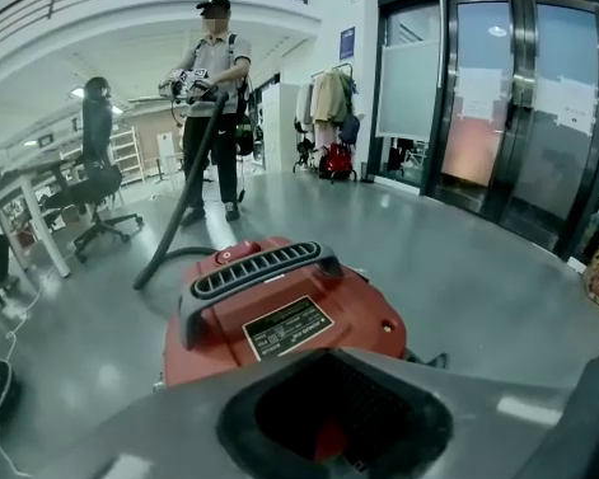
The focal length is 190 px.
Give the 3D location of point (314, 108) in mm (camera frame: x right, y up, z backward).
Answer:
(148, 1599, -2101)

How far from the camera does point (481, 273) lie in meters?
0.725

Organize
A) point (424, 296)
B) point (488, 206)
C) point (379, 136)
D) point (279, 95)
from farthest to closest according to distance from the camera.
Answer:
point (279, 95) → point (379, 136) → point (488, 206) → point (424, 296)

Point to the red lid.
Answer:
[361,327]

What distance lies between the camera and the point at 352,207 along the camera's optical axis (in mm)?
1577

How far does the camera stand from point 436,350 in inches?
17.40

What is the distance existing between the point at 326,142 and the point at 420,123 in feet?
3.892

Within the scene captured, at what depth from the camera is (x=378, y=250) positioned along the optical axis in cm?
96.2

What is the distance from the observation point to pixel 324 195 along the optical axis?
1.917 metres

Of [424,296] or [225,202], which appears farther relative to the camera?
[225,202]

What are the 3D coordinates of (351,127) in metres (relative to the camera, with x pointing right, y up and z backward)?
(0.557, 1.278, -1.960)

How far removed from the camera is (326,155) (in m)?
2.426

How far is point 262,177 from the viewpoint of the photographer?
2.823 meters

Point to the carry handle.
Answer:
[261, 273]

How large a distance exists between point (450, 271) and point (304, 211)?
42.92 inches

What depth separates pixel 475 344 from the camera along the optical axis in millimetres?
420

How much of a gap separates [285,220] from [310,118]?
1854 millimetres

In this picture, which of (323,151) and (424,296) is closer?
(424,296)

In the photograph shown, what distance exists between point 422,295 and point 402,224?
0.749 metres
